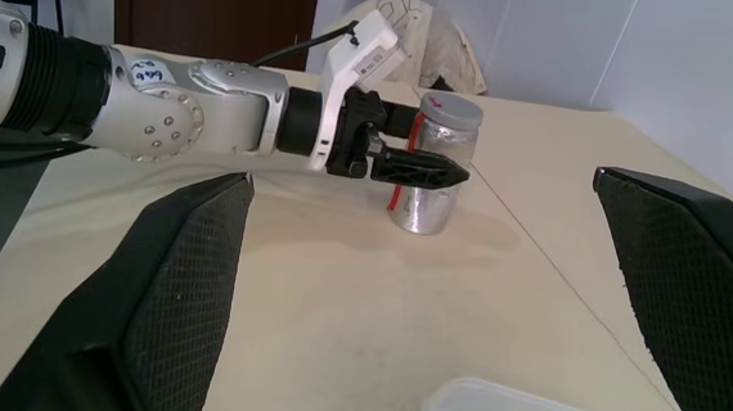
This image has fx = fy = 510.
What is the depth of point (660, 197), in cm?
8.1
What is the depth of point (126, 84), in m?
0.280
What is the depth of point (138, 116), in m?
0.285
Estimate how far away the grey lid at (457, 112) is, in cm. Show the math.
Actual span ~ 4.6 cm
Edge pixels: (422, 101), (481, 120)
Span in the image = sqrt((481 - 422)**2 + (120 - 101)**2) = 62 px
Distance = focal length * actual span / span in the image = 510 * 4.6 / 62 = 37.8 cm
